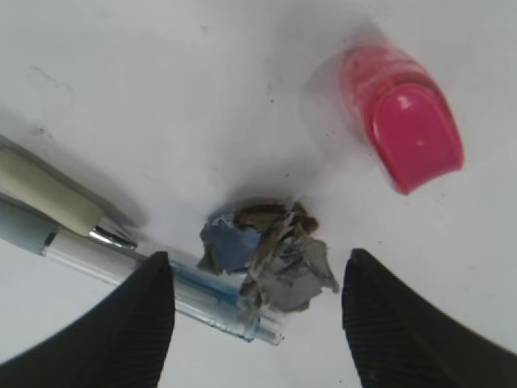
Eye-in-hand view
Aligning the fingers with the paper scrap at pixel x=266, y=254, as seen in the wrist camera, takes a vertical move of 0.3 cm up.
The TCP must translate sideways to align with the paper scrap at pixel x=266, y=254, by 0.3 cm to the right.
